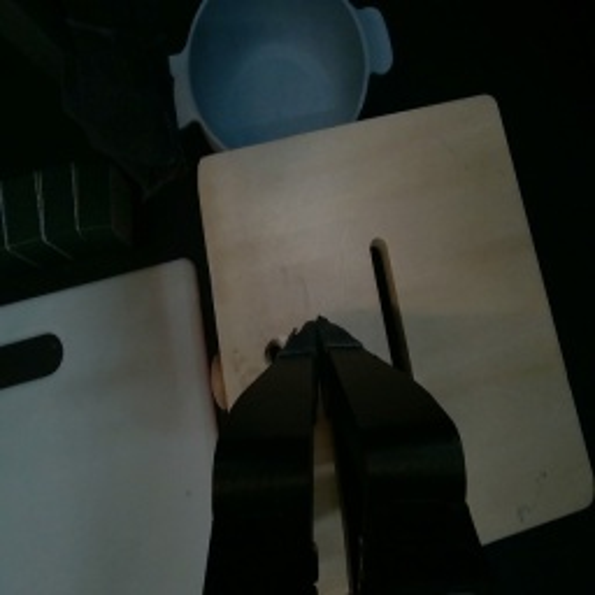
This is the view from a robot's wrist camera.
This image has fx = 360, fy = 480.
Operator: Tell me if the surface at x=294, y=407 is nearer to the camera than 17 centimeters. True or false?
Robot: True.
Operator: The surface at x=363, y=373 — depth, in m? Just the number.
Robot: 0.095
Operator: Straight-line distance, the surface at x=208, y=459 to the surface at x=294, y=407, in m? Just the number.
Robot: 0.130
